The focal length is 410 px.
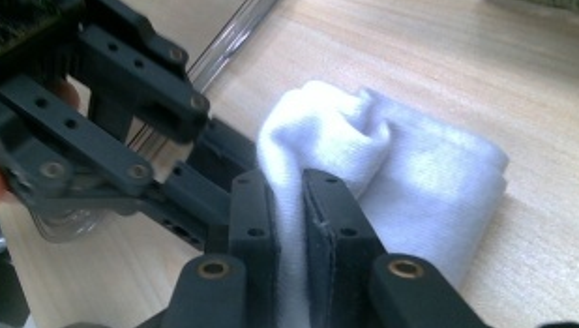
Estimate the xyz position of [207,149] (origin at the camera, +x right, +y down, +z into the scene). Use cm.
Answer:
(-2.9, -0.5, 13.9)

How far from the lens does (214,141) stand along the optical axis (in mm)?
137

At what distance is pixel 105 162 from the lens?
0.351 feet

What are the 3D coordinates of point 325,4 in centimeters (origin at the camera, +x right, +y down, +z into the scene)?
(1.6, -7.2, 18.9)

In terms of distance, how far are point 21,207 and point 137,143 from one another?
0.303 feet

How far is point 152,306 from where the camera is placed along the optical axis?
157 mm

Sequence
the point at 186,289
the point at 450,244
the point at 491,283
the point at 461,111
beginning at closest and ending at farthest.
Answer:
the point at 186,289 < the point at 450,244 < the point at 491,283 < the point at 461,111

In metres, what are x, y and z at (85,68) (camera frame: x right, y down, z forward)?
(-0.072, -0.034, 0.138)

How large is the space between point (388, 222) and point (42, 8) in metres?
0.12

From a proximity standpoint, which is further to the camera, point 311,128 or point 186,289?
point 311,128

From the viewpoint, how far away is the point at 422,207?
0.10 metres

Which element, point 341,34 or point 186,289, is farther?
point 341,34

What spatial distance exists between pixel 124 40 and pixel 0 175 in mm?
65

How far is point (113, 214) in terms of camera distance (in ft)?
0.62

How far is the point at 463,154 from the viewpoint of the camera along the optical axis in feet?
0.33

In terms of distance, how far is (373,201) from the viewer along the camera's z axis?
0.347ft

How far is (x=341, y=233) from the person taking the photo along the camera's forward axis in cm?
7.6

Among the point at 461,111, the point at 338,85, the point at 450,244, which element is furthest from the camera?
the point at 338,85

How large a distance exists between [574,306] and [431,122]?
58mm

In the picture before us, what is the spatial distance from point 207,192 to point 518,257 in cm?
8.9

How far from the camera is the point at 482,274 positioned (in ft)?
0.39

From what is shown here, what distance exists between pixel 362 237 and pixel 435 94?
9.1 centimetres
